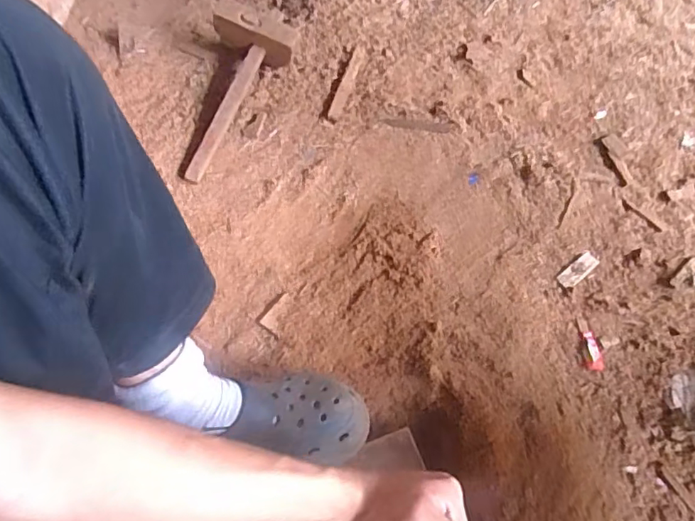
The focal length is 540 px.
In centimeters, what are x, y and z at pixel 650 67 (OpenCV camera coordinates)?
(47.9, -30.5, 85.6)

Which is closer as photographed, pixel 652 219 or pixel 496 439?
pixel 496 439

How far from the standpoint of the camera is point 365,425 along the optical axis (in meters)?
0.59

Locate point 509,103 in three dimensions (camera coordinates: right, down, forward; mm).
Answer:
(251, -243, 840)

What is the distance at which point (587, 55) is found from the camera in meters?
0.87

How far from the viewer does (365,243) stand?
0.73 meters

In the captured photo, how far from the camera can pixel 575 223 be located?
2.474 feet

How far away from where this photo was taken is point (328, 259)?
0.73m

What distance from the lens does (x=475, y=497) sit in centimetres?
57.3

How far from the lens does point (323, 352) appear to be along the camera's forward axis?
26.02 inches

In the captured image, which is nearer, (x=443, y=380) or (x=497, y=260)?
(x=443, y=380)

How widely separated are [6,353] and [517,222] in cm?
62.6

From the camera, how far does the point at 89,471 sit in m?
0.30

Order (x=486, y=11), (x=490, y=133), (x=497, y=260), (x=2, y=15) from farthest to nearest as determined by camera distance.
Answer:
(x=486, y=11)
(x=490, y=133)
(x=497, y=260)
(x=2, y=15)

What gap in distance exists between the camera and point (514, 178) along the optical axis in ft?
2.56

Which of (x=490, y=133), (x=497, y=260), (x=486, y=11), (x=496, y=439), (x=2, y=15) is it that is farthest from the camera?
(x=486, y=11)

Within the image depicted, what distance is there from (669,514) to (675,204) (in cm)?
41.5

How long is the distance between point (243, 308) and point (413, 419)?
254 millimetres

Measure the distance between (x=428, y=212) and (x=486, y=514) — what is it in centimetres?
38.4

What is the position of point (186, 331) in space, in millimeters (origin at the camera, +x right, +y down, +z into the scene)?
(-146, 64, 490)

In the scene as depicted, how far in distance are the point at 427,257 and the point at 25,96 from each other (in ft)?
1.69

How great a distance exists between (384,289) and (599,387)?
0.912 ft

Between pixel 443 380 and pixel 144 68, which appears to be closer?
pixel 443 380
